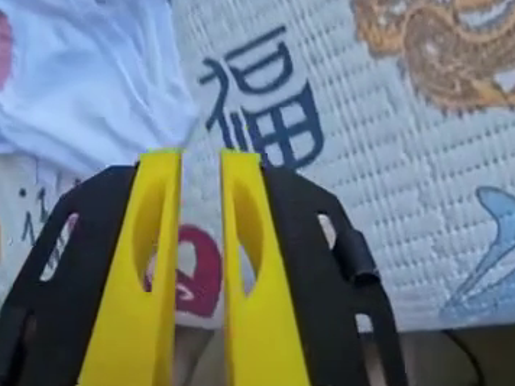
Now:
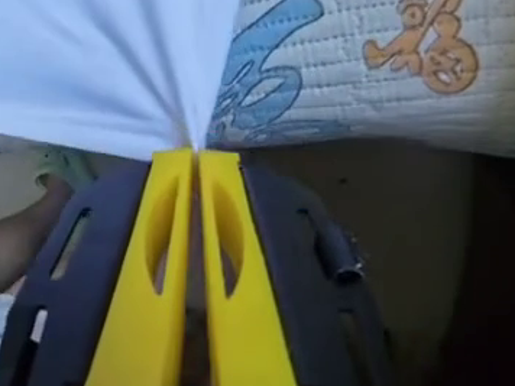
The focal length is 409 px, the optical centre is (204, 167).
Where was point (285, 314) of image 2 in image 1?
on the gripper
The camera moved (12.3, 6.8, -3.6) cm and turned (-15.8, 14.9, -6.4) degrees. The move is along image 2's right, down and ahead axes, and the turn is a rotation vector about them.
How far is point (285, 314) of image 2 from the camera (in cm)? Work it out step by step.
Match in image 1: it moves with the camera, so can't triangulate
Estimated depth ~ 7.3 cm
